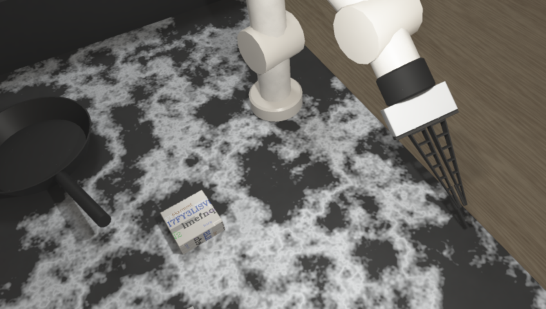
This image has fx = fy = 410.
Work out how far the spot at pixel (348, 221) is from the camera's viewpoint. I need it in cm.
67.4

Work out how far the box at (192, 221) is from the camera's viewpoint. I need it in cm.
66.1

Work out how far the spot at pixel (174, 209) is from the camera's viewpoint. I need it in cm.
67.8

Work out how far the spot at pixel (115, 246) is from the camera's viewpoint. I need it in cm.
67.5

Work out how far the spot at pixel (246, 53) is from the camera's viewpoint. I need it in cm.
73.7

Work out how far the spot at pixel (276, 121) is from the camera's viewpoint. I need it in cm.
82.0

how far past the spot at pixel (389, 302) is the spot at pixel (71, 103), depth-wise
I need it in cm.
25.6

